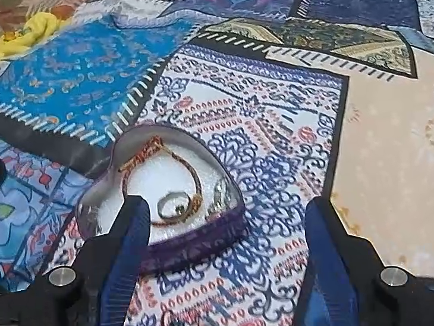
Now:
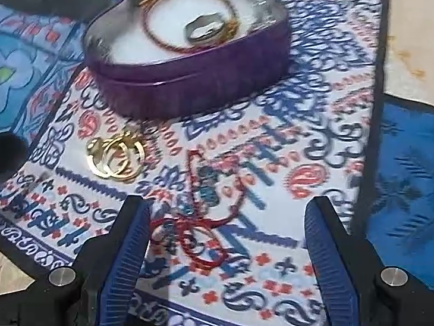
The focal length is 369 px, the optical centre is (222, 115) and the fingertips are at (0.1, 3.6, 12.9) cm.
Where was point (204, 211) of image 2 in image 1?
out of view
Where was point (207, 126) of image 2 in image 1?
[176, 284]
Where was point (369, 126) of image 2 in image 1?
[300, 288]
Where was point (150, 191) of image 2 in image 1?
out of view
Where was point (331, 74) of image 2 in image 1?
[276, 239]
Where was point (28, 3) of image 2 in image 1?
[21, 138]
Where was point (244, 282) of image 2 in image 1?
out of view
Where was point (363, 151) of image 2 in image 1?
[293, 309]
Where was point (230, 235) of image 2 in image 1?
out of view
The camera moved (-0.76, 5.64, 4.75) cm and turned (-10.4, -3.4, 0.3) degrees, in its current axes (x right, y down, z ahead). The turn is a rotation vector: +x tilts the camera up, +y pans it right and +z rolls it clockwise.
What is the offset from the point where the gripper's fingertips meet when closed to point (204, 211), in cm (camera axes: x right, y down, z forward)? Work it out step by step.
Same point in image 1: out of view, so can't triangulate
Depth by eye: about 13.9 cm
Right of the camera = (x - centre x) * depth / focal length = (204 - 222) * 13.9 / 369 = -0.7 cm
Down from the camera = (y - centre y) * depth / focal length = (211 - 115) * 13.9 / 369 = 3.6 cm
Offset = (right, down, depth) - fingertips = (-0.7, 3.6, 13.9) - (0.1, 3.6, 12.9) = (-0.8, 0.0, 1.0) cm
Between the fingers? maybe
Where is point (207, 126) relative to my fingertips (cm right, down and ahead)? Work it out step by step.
Same point in image 1: (176, 284)
Lens distortion: too large to triangulate
Depth by eye: about 16.6 cm
Right of the camera = (x - centre x) * depth / focal length = (207 - 222) * 16.6 / 369 = -0.7 cm
Down from the camera = (y - centre y) * depth / focal length = (126 - 115) * 16.6 / 369 = 0.5 cm
Offset = (right, down, depth) - fingertips = (-0.7, 0.5, 16.6) - (0.1, 3.6, 12.9) = (-0.8, -3.1, 3.7) cm
Between the fingers? no
